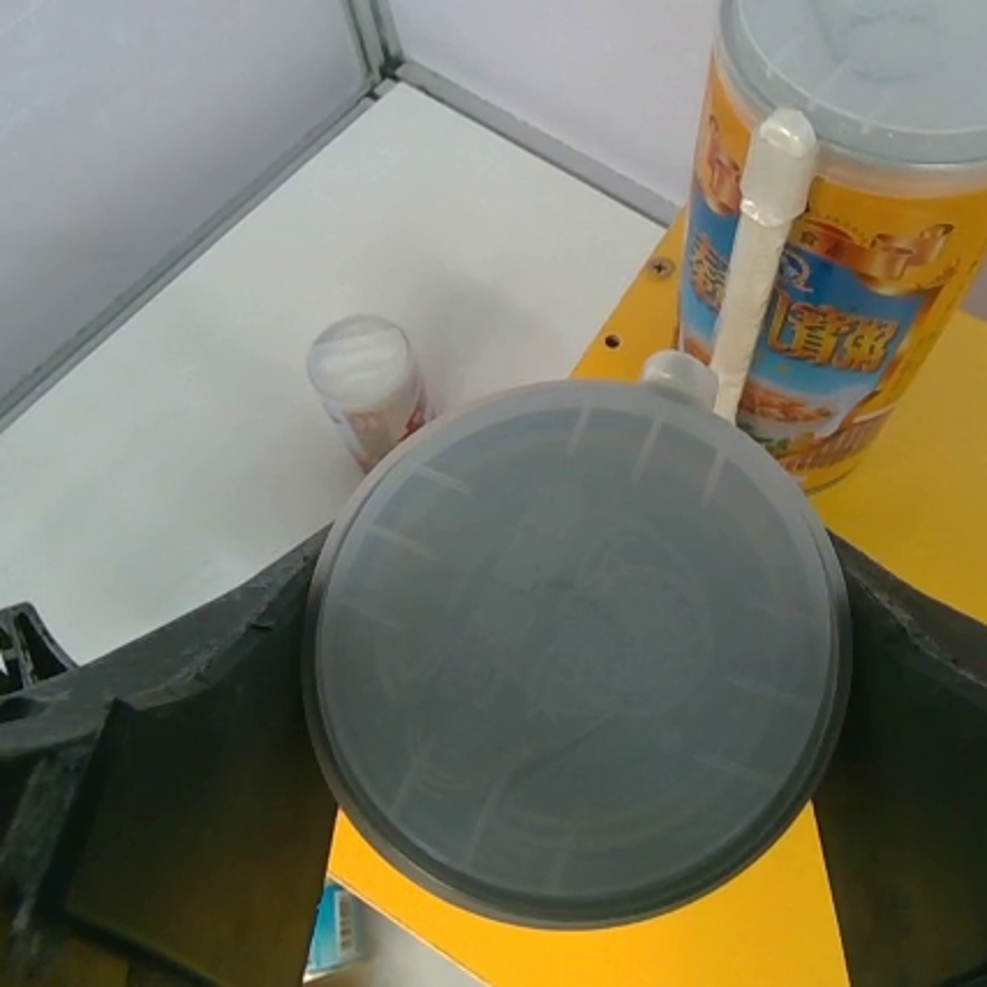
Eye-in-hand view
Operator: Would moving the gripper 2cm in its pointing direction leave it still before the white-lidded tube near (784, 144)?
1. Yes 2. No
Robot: 1.
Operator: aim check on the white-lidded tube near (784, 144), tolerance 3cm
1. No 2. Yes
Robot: 1.
